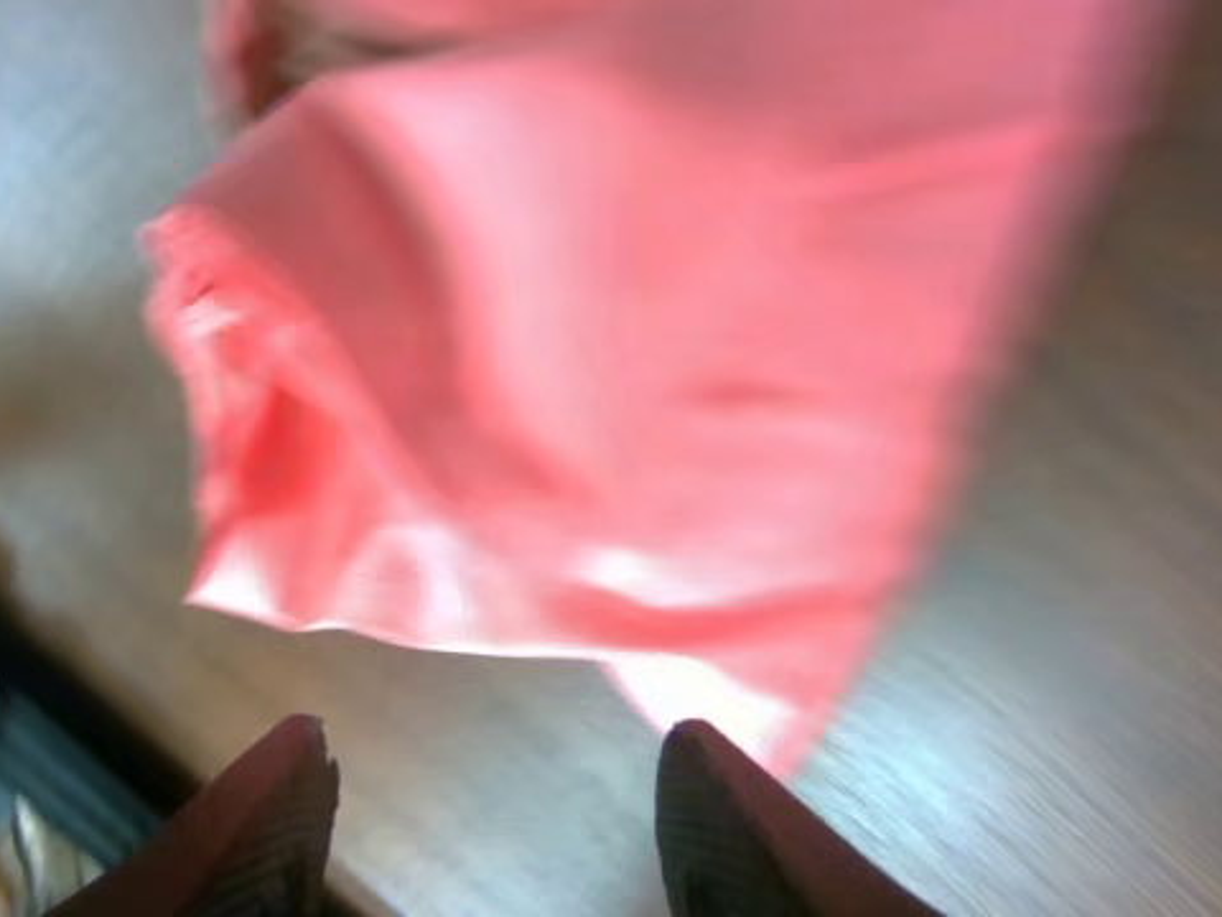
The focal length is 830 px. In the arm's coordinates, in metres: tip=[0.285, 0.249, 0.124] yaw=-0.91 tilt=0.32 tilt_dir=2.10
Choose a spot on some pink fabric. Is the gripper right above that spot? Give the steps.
Pink fabric: pixel (596, 268)
Spot straight below the gripper: (660, 400)
Gap right in the picture ≈ -0.018 m
Gap up in the picture ≈ 0.033 m
Picture right, in the arm's axes = (cos(yaw), sin(yaw)) = (cos(-0.91), sin(-0.91)) = (0.614, -0.790)
Picture up, in the arm's axes = (-sin(yaw), cos(yaw)) = (0.790, 0.614)
Move = gap right × picture right + gap up × picture up = -0.018 × (0.614, -0.790) + 0.033 × (0.790, 0.614) = (0.015, 0.034) m
Goal = tip + move = (0.285, 0.249) + (0.015, 0.034) = (0.300, 0.283) m
Length of the move = √(0.015² + 0.034²) = 0.037 m
Lined up (within 0.02 m)? 0.037 ≥ 0.02, so no
